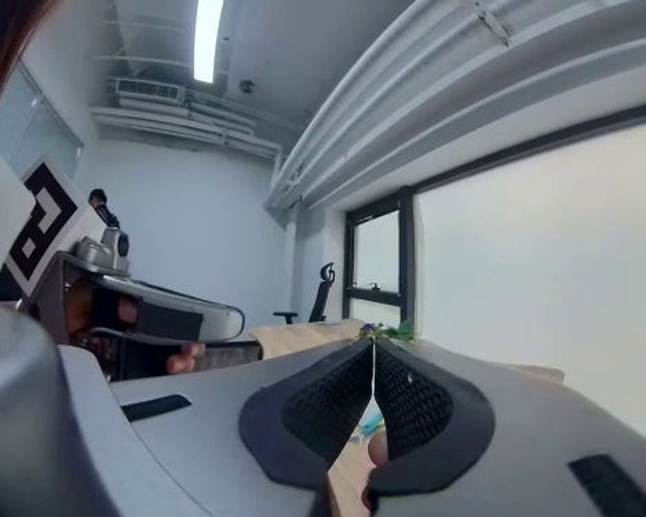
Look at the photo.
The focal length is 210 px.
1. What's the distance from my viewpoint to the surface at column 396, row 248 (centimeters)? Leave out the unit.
168.1
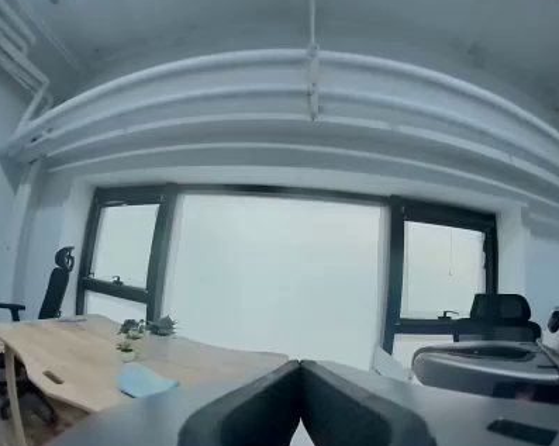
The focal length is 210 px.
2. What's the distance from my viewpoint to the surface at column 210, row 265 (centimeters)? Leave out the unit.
151.7
